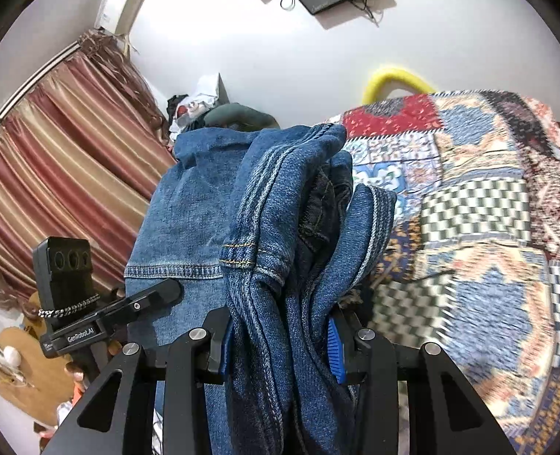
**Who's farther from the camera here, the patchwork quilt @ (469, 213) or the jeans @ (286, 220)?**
The patchwork quilt is more distant.

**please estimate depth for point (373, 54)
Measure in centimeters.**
83.5 centimeters.

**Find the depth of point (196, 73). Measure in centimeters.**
134.5 centimeters from the camera.

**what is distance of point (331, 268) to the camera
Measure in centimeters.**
Its depth is about 10.2 centimeters.

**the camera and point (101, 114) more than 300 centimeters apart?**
no

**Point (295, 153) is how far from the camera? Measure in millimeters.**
Close to 102 millimeters.

